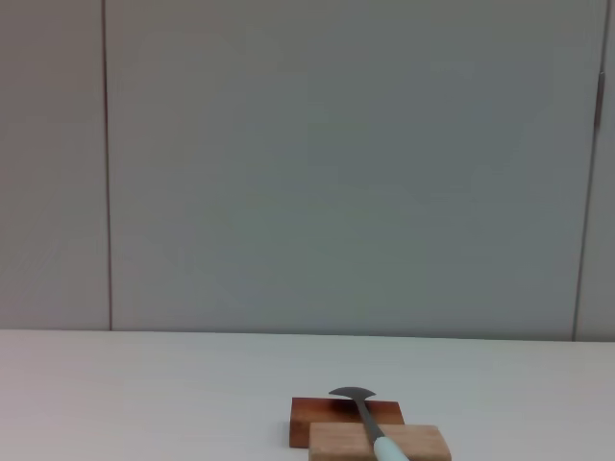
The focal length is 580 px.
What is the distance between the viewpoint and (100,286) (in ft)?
1.64

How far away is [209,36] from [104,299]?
9.24 inches

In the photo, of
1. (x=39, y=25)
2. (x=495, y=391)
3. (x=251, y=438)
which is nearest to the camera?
(x=251, y=438)

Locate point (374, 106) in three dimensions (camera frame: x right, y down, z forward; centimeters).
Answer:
(5.9, -10.3, 47.4)

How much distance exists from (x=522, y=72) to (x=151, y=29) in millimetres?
295

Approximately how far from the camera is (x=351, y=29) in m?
0.46

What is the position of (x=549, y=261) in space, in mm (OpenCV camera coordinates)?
(211, 24, 501)

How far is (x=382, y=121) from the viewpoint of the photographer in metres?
0.48

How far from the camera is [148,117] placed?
0.47m

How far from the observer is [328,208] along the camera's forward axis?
0.49 m

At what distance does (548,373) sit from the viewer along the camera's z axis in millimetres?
431

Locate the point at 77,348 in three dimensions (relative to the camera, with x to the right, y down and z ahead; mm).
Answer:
(-176, 91, 464)

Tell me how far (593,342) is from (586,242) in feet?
0.29

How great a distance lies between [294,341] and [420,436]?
0.23 meters

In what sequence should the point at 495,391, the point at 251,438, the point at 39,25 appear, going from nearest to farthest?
the point at 251,438
the point at 495,391
the point at 39,25

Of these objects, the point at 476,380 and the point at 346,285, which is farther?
the point at 346,285

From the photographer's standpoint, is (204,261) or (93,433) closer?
(93,433)

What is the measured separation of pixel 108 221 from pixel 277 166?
14.8 cm

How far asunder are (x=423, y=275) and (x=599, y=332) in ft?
0.53

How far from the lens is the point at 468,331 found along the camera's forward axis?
1.677 feet

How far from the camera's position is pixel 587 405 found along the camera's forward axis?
1.230 ft

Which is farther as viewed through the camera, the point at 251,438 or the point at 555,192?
the point at 555,192

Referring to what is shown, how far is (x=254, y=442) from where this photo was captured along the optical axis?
31.9 centimetres
